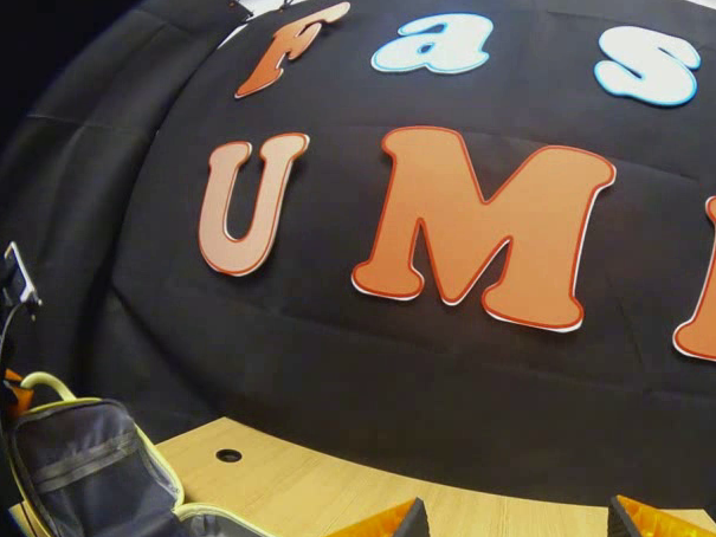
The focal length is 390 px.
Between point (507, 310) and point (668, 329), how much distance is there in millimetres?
238

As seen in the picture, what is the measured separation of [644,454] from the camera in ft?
1.30

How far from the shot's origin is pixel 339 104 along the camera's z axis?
645 mm

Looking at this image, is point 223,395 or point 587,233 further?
point 223,395

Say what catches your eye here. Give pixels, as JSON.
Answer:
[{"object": "pale yellow suitcase", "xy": [108, 491]}]

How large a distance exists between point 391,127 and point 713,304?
0.59 m

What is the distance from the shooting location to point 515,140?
495 millimetres

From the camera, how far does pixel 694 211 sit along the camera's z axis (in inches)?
14.58

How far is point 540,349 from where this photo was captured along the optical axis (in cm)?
47.2

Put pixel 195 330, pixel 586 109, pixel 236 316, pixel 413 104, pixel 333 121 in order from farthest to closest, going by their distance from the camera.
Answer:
pixel 195 330 → pixel 236 316 → pixel 333 121 → pixel 413 104 → pixel 586 109

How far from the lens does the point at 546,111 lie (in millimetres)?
479

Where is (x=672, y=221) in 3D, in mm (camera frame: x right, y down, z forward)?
(411, -96, 386)

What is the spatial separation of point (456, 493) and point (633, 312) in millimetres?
461

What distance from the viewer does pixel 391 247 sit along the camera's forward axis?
1.863 feet

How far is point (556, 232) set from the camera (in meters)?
0.46

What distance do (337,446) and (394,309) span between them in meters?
0.33

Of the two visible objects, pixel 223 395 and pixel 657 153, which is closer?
pixel 657 153

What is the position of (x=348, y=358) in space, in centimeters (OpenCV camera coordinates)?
(-2.0, 16.4, 61.4)
